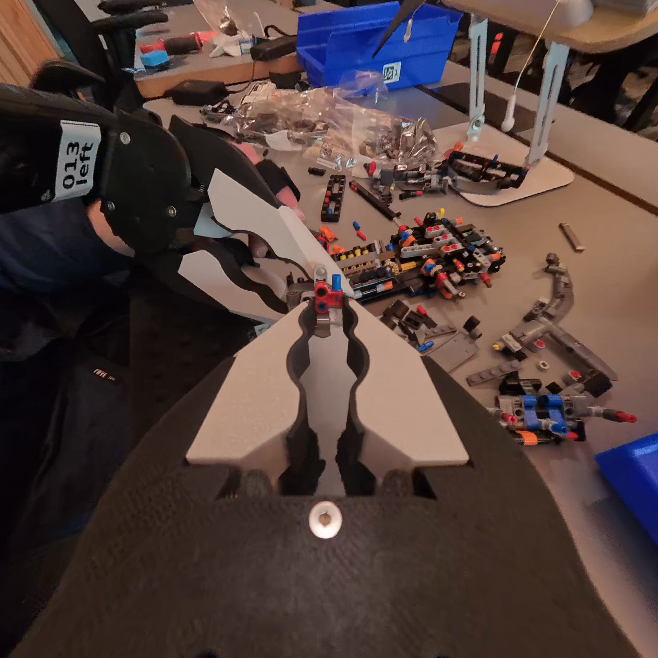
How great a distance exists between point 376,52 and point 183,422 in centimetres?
69.6

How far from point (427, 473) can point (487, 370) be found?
0.643 feet

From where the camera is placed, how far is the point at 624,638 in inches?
1.61

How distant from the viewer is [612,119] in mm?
1574

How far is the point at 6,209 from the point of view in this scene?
11.6 centimetres

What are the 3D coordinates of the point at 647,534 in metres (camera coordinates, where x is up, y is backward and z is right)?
(-0.125, -0.168, 0.194)

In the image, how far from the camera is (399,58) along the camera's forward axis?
1.843 feet

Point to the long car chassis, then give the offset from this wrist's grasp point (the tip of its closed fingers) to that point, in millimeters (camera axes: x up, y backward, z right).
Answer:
(427,255), offset (61, -135, 102)

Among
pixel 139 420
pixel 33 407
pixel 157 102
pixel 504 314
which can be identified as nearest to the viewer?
pixel 139 420

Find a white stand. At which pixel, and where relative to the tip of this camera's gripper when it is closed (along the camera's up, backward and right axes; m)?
[536,184], offset (0.184, -0.227, 0.285)

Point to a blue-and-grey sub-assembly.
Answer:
(545, 413)

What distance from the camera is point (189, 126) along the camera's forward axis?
0.480 ft

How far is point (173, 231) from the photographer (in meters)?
0.17

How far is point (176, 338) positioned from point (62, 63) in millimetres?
585

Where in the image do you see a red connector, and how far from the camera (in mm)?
(325, 295), 145 mm

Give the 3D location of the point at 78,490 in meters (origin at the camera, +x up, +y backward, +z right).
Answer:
(-0.176, -0.301, -0.273)

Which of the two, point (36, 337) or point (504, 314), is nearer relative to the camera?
point (504, 314)

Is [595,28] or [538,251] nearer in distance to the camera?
[595,28]

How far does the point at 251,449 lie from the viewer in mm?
65

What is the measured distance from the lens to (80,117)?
0.13 m

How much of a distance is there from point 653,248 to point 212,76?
89.8 cm

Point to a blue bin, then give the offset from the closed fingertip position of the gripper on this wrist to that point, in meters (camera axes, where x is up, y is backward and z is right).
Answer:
(356, 46), offset (0.521, -0.370, 0.052)
